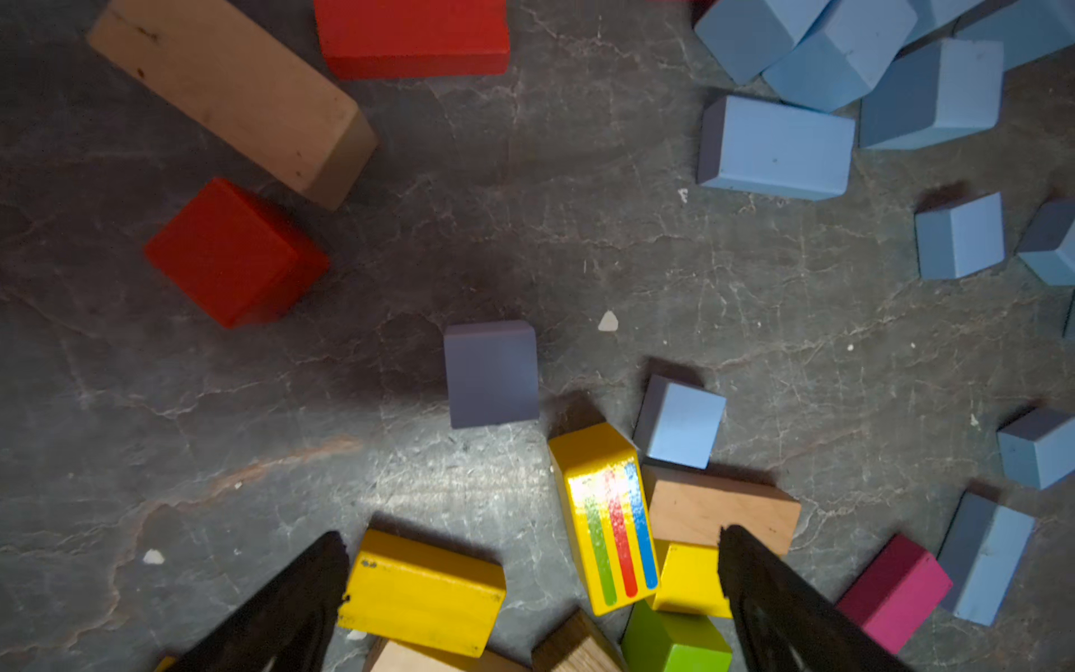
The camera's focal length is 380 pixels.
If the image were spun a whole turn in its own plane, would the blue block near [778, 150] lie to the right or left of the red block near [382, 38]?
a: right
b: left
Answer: a: right
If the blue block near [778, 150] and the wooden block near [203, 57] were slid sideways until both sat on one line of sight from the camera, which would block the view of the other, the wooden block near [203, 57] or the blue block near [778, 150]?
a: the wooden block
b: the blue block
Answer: a: the wooden block
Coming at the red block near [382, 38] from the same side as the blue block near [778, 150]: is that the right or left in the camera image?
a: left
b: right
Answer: b: right
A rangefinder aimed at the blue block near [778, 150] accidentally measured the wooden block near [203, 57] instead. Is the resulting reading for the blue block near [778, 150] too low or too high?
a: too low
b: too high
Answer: a: too low
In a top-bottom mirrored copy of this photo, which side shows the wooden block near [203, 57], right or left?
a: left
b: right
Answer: a: left
